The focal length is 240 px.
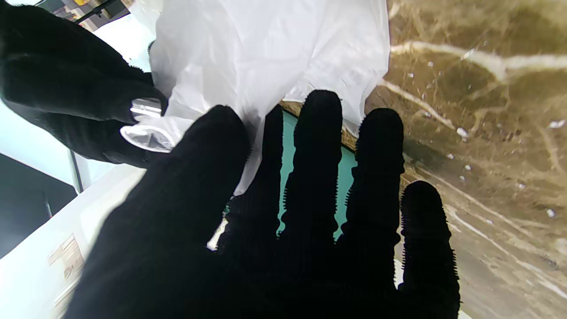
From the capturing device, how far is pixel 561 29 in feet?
0.269

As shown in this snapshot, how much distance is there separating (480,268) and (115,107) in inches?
14.16

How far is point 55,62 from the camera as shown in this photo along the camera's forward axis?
0.372 feet

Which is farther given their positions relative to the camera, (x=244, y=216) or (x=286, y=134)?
(x=286, y=134)

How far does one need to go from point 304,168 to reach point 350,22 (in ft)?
0.328

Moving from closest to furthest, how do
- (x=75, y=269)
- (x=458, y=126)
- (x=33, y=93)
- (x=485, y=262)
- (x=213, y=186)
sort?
(x=213, y=186) < (x=33, y=93) < (x=458, y=126) < (x=485, y=262) < (x=75, y=269)

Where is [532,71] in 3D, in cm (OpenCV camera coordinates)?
(10.1, -3.8, 9.8)

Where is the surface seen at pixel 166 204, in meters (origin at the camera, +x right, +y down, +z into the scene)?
(-0.030, 0.010, 0.060)

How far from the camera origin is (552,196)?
0.132 metres

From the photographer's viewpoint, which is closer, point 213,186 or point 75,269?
point 213,186

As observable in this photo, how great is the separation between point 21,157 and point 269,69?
3.583 metres

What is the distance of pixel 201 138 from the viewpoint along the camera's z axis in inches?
2.79

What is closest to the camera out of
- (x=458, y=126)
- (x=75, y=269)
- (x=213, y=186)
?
(x=213, y=186)

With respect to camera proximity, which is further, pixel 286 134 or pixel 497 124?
pixel 286 134

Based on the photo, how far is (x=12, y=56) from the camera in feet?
0.362

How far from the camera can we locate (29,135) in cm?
232.6

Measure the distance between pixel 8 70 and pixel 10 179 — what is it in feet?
11.512

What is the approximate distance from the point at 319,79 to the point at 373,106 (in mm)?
52

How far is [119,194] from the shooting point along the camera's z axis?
0.892 metres

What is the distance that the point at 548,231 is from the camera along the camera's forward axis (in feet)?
0.500

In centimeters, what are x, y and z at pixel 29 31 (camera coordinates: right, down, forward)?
(-14.7, -7.5, 13.5)

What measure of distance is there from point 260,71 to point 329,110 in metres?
0.035

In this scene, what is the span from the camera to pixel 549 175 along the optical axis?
0.124 metres
